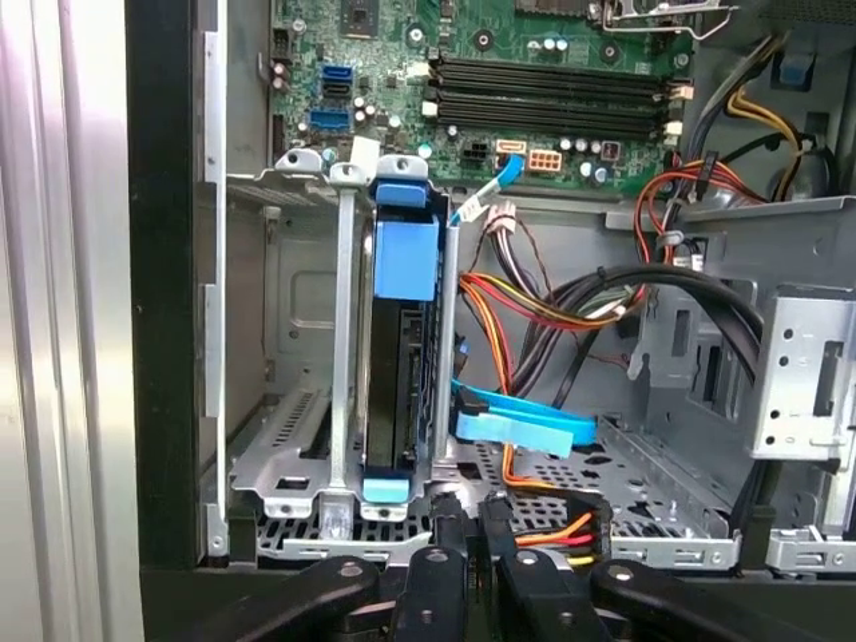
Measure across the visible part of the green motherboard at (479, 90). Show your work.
Real size ≈ 23.7 cm
Edges: (274, 77), (679, 103)
Apparent size = √((679 − 274)² + (103 − 77)²) = 406 px
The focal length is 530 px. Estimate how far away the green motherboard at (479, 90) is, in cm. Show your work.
Depth = focal length × real size / apparent size = 530 × 23.7 / 406 = 30.9 cm
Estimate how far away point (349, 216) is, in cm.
18.4
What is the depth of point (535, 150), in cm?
31.0
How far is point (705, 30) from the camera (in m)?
0.302
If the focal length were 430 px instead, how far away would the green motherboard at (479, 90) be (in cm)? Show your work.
Depth = focal length × real size / apparent size = 430 × 23.7 / 406 = 25.1 cm
